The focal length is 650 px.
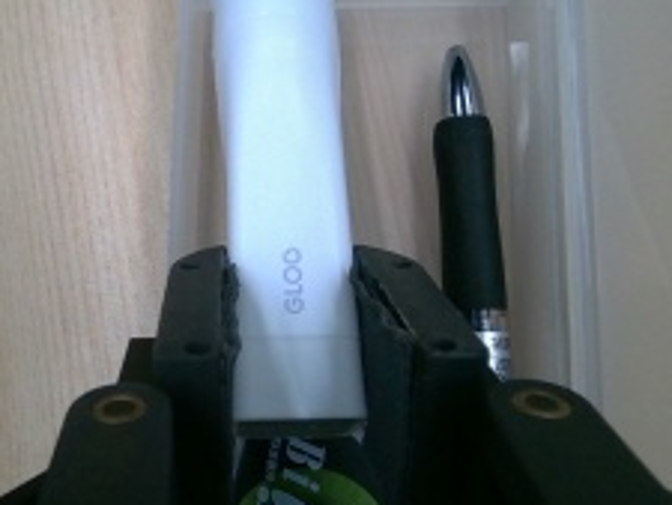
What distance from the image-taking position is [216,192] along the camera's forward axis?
14.0cm

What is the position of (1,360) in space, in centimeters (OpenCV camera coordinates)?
(-7.2, 2.3, 13.1)

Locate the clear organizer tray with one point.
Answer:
[560, 121]

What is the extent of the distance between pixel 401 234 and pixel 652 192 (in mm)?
53

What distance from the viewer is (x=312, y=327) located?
0.091m

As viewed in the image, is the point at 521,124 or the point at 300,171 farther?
the point at 521,124

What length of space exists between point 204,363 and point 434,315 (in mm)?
29

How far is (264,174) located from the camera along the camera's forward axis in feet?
0.318

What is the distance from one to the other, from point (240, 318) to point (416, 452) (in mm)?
30

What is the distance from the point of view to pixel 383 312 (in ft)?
0.282

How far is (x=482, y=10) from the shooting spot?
15.1cm

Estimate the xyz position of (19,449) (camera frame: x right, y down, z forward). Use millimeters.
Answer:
(-67, 42, 129)

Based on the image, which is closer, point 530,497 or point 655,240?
point 530,497

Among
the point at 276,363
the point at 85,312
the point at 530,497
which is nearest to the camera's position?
the point at 530,497

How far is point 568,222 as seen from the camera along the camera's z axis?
145mm

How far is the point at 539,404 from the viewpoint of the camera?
72 mm

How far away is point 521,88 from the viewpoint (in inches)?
5.86

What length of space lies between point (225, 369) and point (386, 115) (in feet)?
0.288
